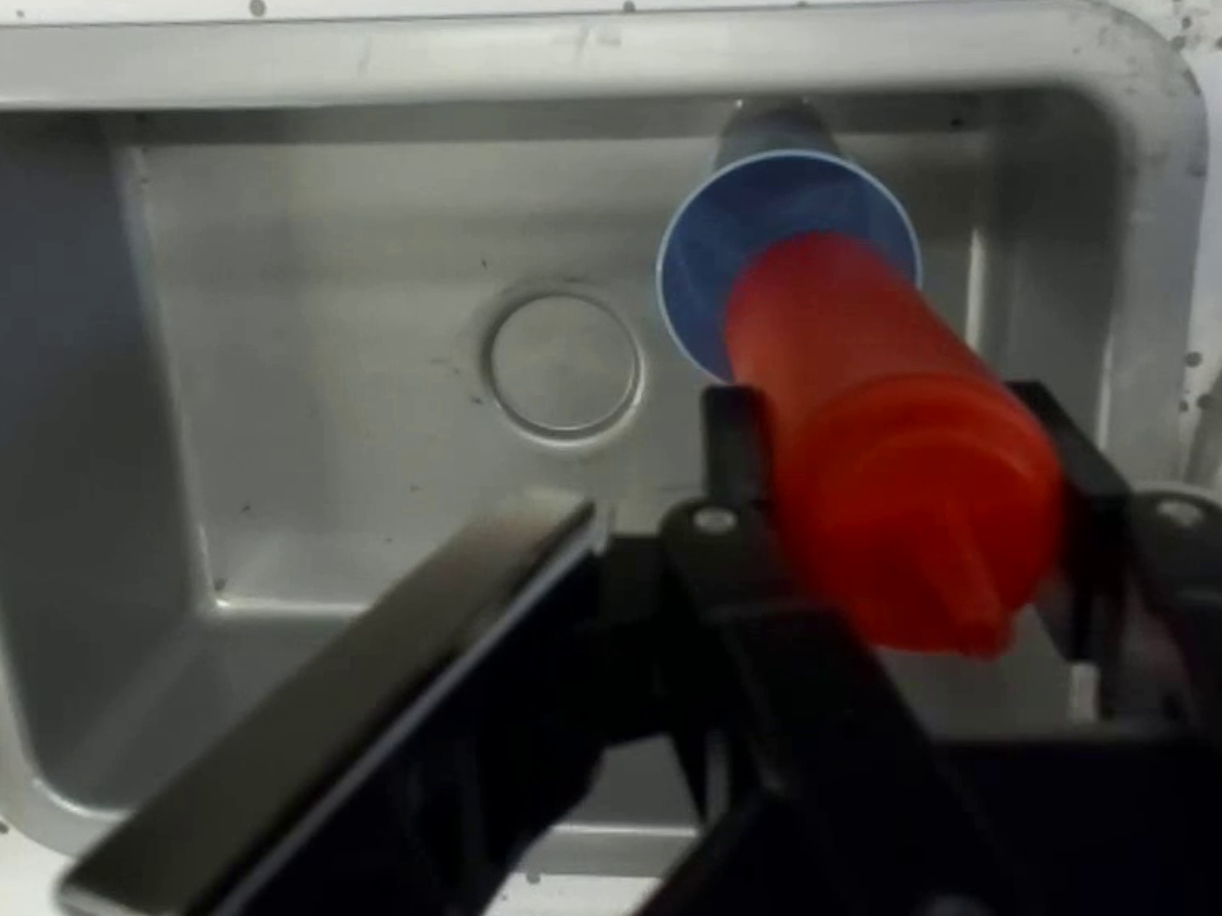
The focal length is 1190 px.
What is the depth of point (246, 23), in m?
0.214
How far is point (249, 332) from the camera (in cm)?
30.8
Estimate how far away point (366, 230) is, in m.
0.297
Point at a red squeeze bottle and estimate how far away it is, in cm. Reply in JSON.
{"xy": [916, 474], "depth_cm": 13.3}
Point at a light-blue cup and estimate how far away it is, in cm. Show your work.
Position in the image: (786, 189)
Edges: (656, 286), (872, 175)
Size in pixels = sqrt((872 - 656)**2 + (286 - 175)**2) = 243 px
True size ~ 4.5 cm
Distance from the camera = focal length * true size / size in pixels = 1190 * 4.5 / 243 = 22.0 cm
